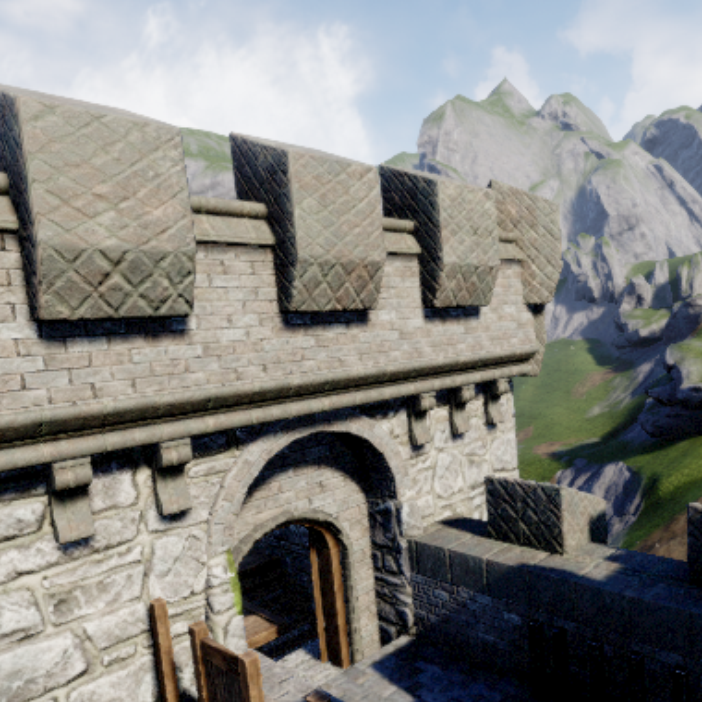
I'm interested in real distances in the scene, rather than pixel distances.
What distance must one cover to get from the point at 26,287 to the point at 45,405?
1.06m

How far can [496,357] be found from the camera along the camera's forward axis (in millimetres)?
10068

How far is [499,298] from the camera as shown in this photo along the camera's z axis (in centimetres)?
1025

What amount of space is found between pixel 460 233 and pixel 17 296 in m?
5.64

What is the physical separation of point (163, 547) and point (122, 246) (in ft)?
11.0

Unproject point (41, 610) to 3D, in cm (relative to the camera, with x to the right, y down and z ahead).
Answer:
(-300, 258, 615)

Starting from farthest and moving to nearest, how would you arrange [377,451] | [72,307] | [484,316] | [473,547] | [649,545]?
[649,545]
[484,316]
[377,451]
[473,547]
[72,307]

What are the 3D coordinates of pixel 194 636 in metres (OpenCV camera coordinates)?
(-1.47, 2.76, 5.76)

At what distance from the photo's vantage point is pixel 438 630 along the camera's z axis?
8706 millimetres

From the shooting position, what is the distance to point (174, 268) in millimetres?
6192

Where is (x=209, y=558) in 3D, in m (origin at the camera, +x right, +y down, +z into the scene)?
(-1.65, 2.50, 7.20)

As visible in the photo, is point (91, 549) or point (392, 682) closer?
point (91, 549)

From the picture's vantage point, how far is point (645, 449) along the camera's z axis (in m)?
46.0

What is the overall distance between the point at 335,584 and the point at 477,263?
557 centimetres

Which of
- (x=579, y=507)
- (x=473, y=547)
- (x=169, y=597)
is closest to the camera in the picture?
(x=169, y=597)

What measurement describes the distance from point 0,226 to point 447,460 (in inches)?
275

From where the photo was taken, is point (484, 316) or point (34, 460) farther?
point (484, 316)

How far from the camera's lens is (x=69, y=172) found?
18.4ft

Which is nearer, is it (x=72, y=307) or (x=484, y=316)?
(x=72, y=307)

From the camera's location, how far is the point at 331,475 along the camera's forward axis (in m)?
9.31

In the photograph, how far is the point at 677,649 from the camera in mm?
5830

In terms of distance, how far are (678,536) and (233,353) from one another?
3520 centimetres

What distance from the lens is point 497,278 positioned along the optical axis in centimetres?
1023
